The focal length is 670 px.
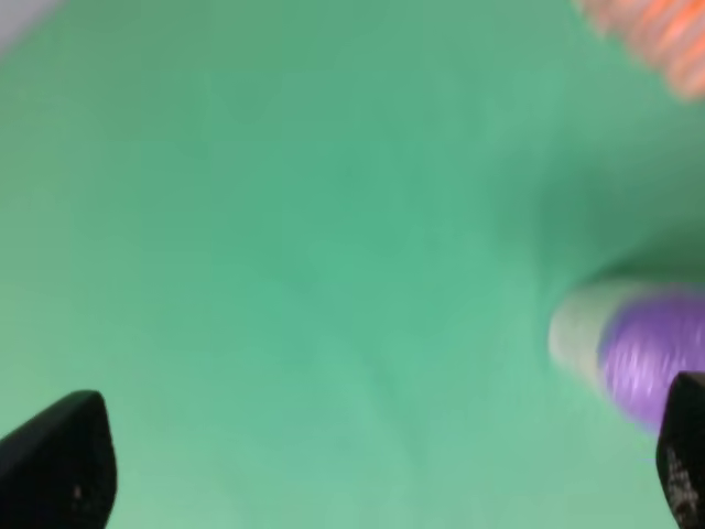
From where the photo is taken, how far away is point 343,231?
1.334 feet

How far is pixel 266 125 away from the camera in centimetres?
41.0

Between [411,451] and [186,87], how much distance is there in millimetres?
260

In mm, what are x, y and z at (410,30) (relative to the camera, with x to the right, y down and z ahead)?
(35, -137, 401)

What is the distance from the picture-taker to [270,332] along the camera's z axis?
41.1cm

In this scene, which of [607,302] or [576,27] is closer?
[607,302]

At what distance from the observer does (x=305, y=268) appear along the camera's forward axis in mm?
409

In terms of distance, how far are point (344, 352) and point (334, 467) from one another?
0.070m

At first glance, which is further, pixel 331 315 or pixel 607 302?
pixel 331 315

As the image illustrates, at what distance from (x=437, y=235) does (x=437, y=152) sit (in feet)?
0.162

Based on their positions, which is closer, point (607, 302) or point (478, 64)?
point (607, 302)

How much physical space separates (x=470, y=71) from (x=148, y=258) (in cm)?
22.7

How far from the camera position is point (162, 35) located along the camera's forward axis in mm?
416

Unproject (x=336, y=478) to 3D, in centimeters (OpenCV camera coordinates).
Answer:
(-0.9, 13.2, 40.8)

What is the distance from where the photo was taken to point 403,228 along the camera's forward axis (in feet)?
1.323

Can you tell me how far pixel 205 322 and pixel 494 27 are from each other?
248mm

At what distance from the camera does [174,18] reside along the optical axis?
16.32 inches

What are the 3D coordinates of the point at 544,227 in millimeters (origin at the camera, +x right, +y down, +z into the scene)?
(114, -19, 395)

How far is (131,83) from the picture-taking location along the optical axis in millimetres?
418

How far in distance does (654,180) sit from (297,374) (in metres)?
0.238

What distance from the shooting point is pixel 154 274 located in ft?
1.372
